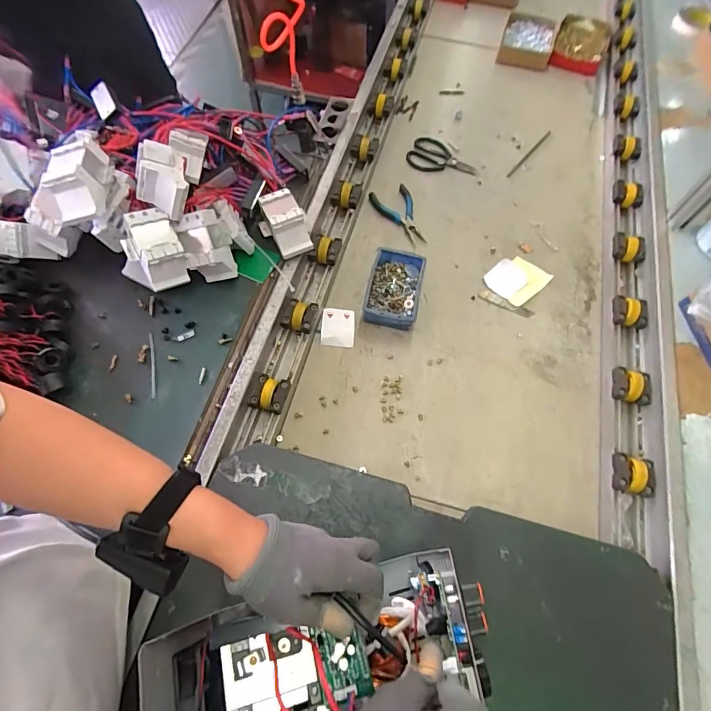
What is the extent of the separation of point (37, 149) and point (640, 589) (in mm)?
1121

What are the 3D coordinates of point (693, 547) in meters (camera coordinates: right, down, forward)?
(0.441, 0.251, 0.547)

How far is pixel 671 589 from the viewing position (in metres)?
0.52

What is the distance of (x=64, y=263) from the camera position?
0.69m

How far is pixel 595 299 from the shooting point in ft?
2.66

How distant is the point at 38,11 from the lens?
742 millimetres

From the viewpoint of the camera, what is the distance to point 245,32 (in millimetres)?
1557

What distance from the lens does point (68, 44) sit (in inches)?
31.22

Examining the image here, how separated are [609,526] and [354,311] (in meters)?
0.53

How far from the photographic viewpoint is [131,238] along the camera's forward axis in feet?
2.01

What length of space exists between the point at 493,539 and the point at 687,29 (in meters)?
1.34

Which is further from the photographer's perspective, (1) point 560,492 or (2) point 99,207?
(1) point 560,492

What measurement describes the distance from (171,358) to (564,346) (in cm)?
66.8

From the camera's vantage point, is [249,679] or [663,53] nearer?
[249,679]

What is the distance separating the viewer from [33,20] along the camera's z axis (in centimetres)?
74.9

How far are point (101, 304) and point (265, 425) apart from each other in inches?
13.04

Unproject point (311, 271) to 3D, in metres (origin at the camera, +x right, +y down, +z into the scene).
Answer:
(-0.082, -0.159, 0.788)

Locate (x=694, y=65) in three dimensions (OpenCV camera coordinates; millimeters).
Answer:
(834, -716, 1024)

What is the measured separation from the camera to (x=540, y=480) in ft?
2.17

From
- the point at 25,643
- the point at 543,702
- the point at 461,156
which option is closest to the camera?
the point at 25,643

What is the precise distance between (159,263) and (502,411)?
588 mm

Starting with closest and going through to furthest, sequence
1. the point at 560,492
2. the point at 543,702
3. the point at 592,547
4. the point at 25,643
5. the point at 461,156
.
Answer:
the point at 25,643 < the point at 543,702 < the point at 592,547 < the point at 560,492 < the point at 461,156
